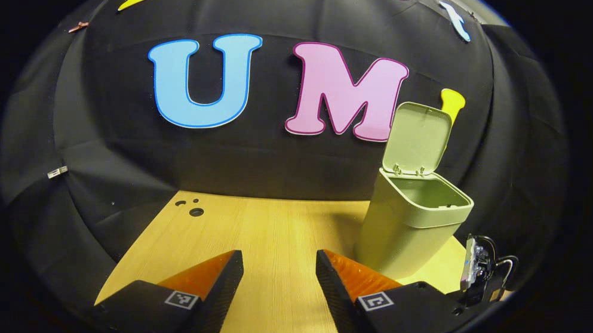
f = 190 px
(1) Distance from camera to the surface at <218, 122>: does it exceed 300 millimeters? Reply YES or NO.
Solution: YES
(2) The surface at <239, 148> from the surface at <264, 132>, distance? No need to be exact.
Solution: ~95 millimeters
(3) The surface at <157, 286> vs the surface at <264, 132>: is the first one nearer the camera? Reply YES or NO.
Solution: YES
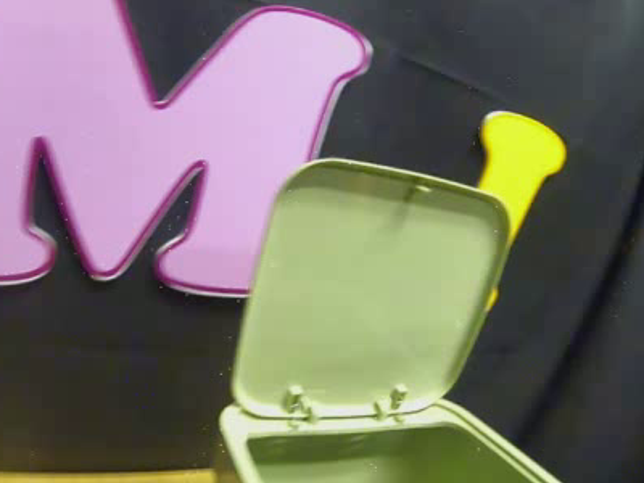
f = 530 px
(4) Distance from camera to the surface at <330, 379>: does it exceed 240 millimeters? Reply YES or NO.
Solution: YES
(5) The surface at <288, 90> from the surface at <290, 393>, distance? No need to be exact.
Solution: ~290 millimeters
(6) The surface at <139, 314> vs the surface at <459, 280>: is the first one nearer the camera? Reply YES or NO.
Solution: NO
